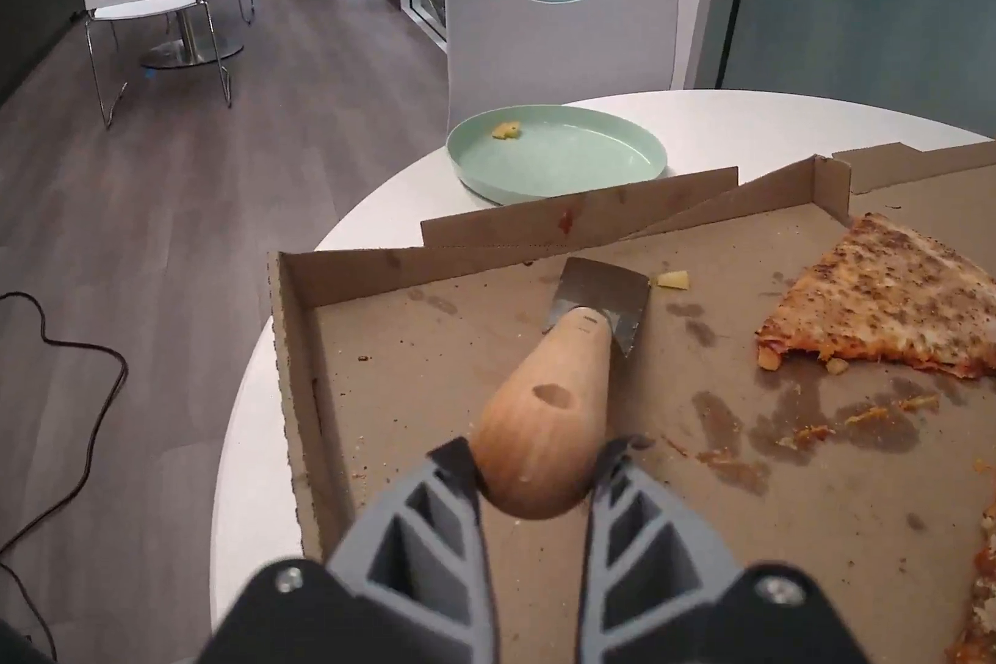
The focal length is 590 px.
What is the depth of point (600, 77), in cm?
110.7
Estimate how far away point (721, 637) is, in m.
0.065
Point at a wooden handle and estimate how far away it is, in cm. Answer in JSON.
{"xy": [536, 443], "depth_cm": 10.3}
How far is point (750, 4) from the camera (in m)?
1.162
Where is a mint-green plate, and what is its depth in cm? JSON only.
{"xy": [573, 148], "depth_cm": 53.6}
